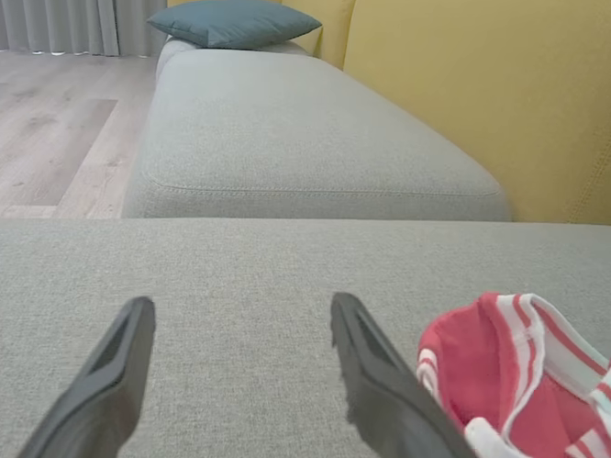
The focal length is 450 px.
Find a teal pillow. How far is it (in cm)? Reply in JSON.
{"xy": [242, 22], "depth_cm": 152.2}
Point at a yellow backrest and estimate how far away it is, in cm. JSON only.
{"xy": [605, 56], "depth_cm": 54.2}
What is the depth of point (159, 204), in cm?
59.1
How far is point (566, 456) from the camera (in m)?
0.15
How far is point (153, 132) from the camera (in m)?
0.74
